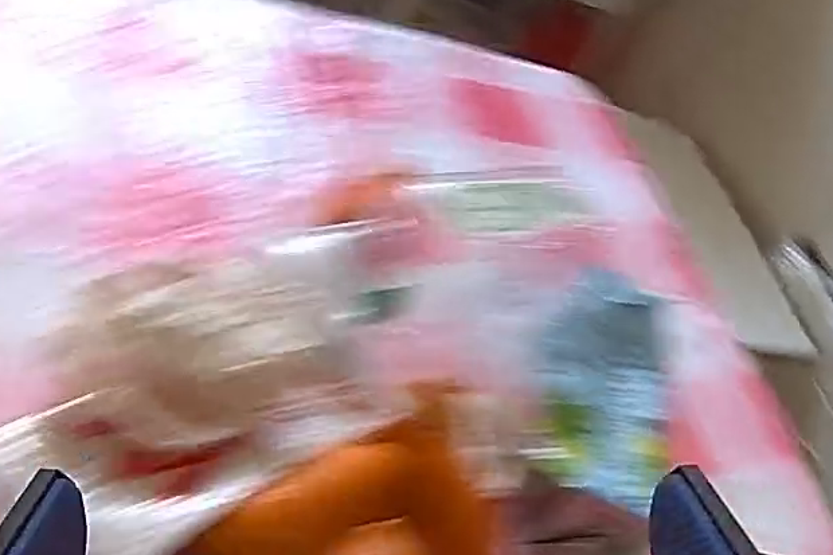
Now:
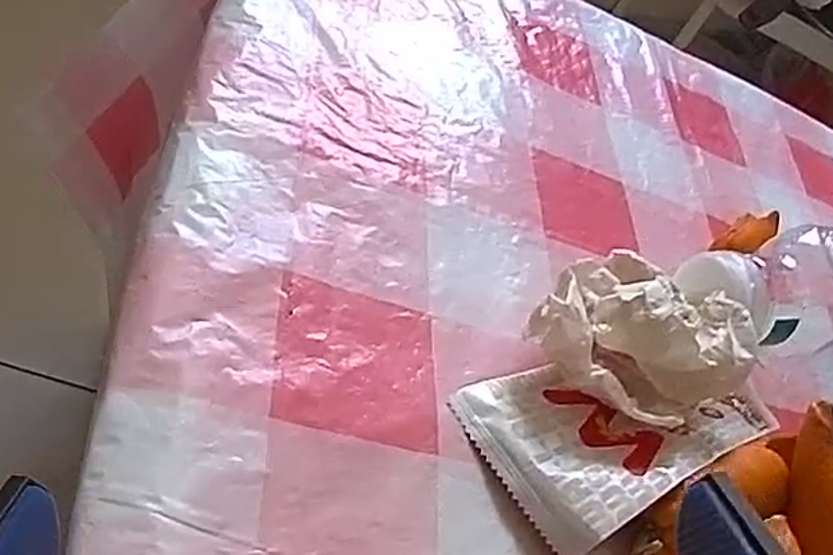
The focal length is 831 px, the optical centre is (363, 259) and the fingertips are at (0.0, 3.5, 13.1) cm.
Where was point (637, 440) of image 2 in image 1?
[186, 462]
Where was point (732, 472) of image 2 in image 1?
[311, 479]
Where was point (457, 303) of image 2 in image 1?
out of view
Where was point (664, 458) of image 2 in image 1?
[220, 477]
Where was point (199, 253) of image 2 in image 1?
out of view
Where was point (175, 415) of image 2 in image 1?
out of view
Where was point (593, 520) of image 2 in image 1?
out of view
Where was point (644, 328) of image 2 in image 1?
[161, 340]
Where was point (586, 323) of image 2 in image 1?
[108, 344]
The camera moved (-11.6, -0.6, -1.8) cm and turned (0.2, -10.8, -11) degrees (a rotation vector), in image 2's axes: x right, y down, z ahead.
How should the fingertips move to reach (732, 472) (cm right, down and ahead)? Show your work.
Match in image 1: (311, 479)
Lens distortion: too large to triangulate
Estimated depth ≈ 27.2 cm
Right of the camera ≈ 13.4 cm
Down from the camera ≈ 7.7 cm
Offset = (right, down, depth) - fingertips = (13.4, 7.7, 27.2) - (0.0, 3.5, 13.1) = (13.4, 4.2, 14.1) cm
If I closed now, would that point be between the fingertips? no
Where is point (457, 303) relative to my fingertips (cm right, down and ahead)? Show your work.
Match in image 1: out of view, so can't triangulate
Estimated depth ≈ 30.0 cm
Right of the camera = (x - centre x) × depth / focal length = (457 - 363) × 30.0 / 831 = 3.4 cm
Down from the camera = (y - centre y) × depth / focal length = (303 - 259) × 30.0 / 831 = 1.6 cm
Offset = (right, down, depth) - fingertips = (3.4, 1.6, 30.0) - (0.0, 3.5, 13.1) = (3.4, -1.9, 16.9) cm
If I closed now, would that point be between the fingertips? no
